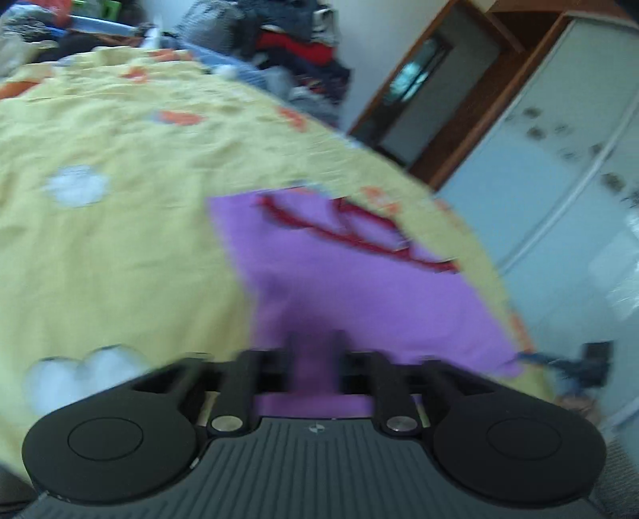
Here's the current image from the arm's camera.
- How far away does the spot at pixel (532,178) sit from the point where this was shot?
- 104.6 centimetres
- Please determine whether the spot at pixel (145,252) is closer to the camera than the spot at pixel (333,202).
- yes
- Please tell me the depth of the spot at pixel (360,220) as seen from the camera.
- 46.9 centimetres
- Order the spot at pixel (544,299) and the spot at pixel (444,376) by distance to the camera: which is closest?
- the spot at pixel (444,376)
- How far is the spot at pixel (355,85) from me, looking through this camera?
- 218.8 centimetres
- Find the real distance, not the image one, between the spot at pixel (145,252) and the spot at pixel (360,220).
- 33.5 centimetres
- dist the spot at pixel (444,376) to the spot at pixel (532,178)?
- 141.8 centimetres
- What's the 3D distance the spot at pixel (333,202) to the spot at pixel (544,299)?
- 89.8 centimetres
